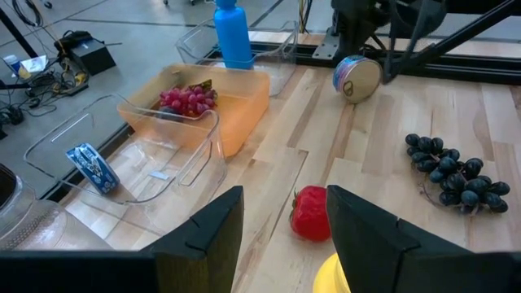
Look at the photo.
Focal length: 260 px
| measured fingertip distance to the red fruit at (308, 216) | 210 millimeters |
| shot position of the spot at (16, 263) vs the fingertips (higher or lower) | lower |
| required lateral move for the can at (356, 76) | right |
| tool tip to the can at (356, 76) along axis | 406 millimeters |
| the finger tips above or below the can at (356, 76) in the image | below |
